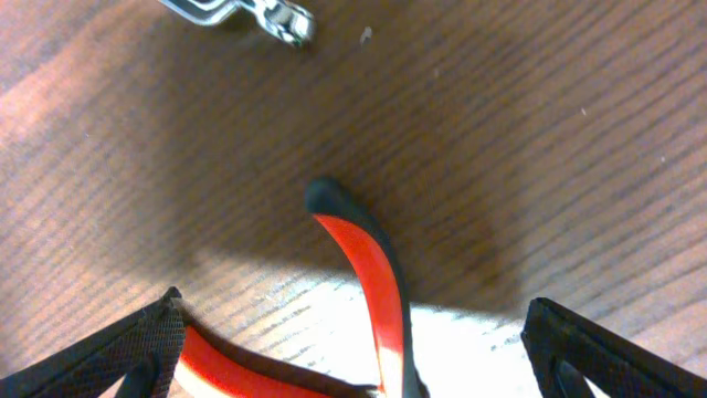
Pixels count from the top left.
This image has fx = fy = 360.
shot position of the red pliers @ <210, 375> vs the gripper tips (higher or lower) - lower
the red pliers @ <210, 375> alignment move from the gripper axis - 4.6cm to the left / 3.1cm down
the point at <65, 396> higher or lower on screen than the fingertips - lower
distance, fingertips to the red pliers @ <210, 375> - 5.7cm
